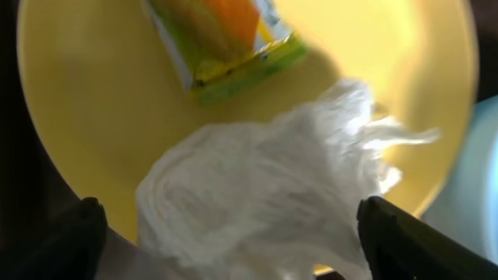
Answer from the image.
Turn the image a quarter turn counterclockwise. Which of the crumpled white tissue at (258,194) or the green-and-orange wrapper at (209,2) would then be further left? The green-and-orange wrapper
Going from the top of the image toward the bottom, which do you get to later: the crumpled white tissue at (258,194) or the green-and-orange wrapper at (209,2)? The crumpled white tissue
